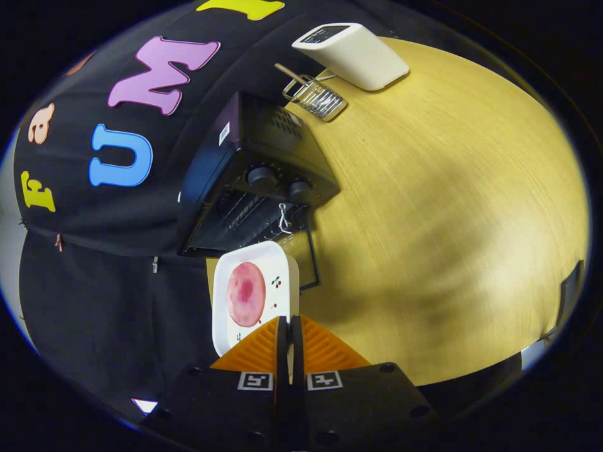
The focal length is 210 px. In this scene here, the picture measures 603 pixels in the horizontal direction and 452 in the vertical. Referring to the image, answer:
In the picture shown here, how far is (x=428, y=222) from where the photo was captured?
0.22 m

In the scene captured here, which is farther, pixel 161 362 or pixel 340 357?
pixel 161 362

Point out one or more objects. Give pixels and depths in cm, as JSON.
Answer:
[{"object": "table", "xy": [451, 251], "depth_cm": 19.4}, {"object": "toaster oven", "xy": [255, 182], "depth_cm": 23.4}]

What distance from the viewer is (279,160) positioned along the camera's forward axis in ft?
0.76

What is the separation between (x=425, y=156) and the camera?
231mm

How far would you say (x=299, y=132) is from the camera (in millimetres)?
331

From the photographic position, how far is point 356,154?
32.3 cm

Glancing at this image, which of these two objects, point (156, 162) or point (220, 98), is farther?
point (156, 162)

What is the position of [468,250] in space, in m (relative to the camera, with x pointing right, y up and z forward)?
(0.194, -0.029, 0.178)

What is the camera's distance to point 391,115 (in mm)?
272

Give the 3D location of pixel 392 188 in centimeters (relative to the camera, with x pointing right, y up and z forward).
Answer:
(12.9, 6.3, 26.9)

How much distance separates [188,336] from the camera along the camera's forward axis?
81.2 centimetres

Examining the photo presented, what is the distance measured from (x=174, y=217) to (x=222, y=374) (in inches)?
39.92

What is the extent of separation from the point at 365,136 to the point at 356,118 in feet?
0.19

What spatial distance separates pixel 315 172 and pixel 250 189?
0.09m

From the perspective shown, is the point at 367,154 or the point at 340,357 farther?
the point at 367,154

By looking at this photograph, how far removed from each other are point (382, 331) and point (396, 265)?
11.1cm

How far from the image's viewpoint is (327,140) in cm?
37.9
